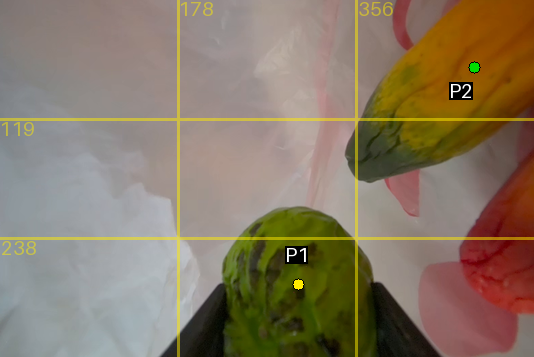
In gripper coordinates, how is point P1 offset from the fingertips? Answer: 0.0in to the right, then 1.0in up, then 0.5in back
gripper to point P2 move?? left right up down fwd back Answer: 2.1in to the right, then 3.2in up, then 0.4in forward
